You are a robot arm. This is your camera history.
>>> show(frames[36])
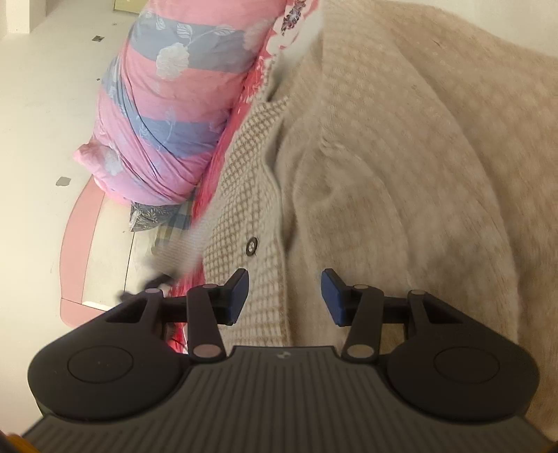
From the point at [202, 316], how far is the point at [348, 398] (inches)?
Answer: ~2.1 inches
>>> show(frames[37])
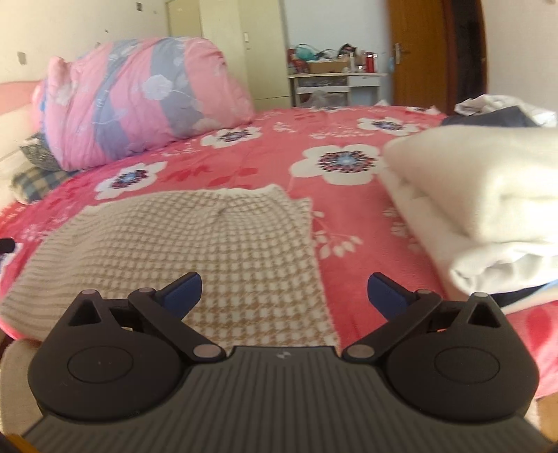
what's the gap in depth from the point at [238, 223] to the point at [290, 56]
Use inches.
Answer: ~68.4 inches
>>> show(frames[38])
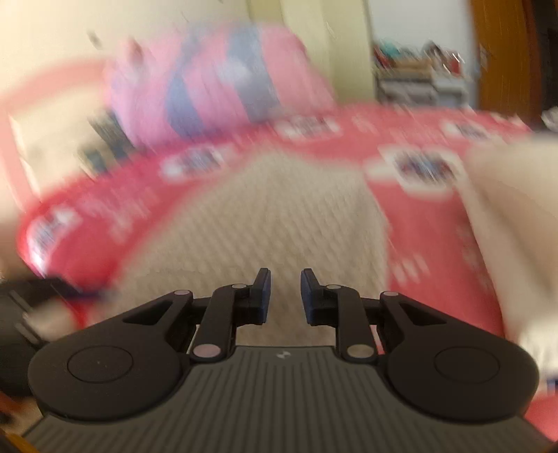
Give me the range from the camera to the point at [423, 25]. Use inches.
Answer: ~65.7 inches
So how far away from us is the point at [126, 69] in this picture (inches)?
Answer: ~30.7 inches
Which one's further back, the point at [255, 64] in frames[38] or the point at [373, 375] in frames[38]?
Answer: the point at [255, 64] in frames[38]
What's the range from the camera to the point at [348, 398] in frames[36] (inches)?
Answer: ~1.6 inches
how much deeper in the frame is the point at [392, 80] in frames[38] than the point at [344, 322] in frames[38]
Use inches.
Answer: ~70.3 inches
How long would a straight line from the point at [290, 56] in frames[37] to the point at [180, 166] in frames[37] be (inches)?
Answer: ~75.4 inches
